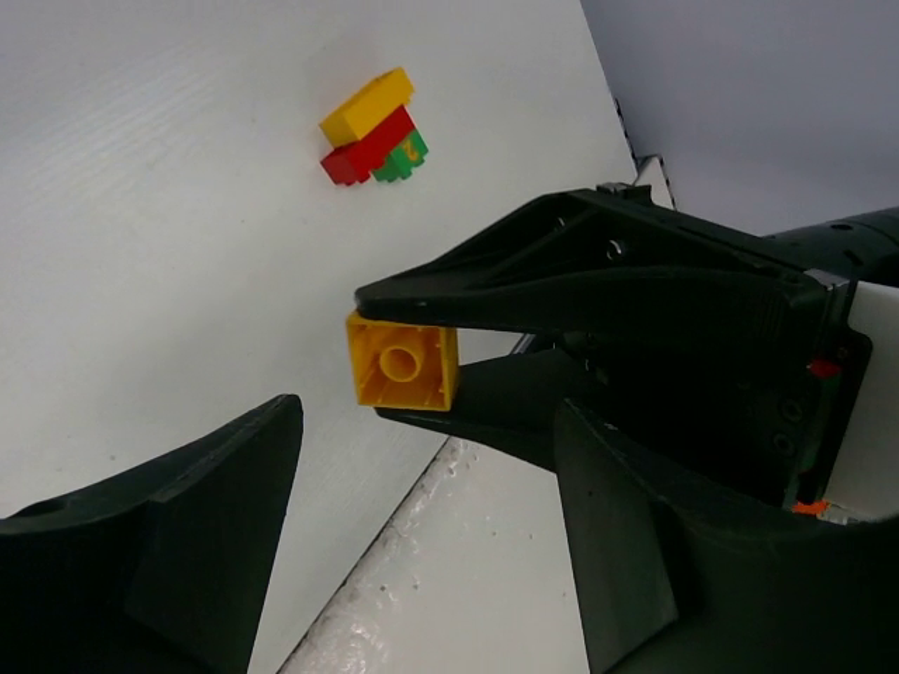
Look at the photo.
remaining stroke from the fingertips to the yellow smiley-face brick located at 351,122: 9.8 in
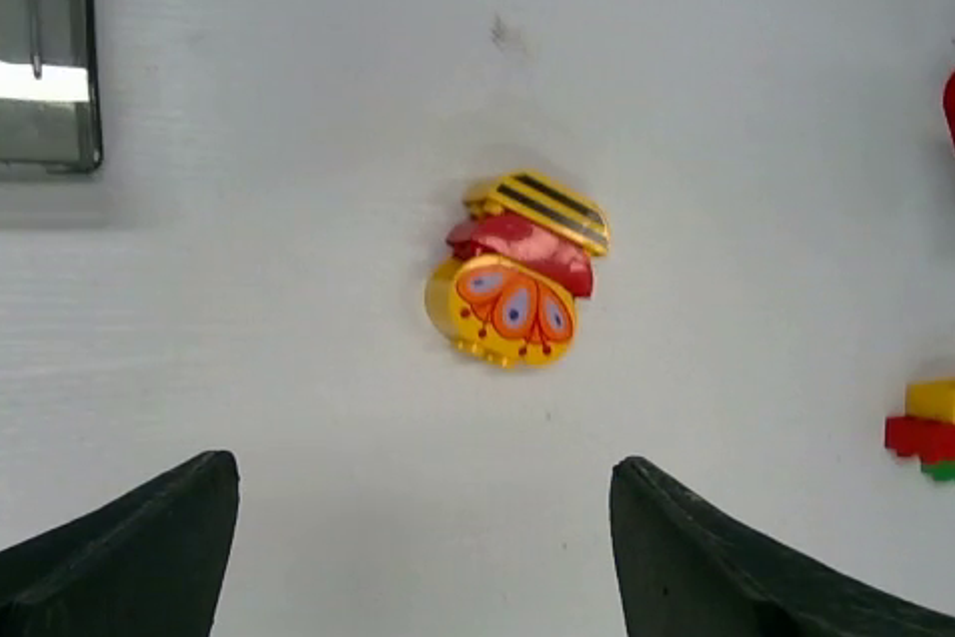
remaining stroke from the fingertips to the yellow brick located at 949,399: 7.6 in
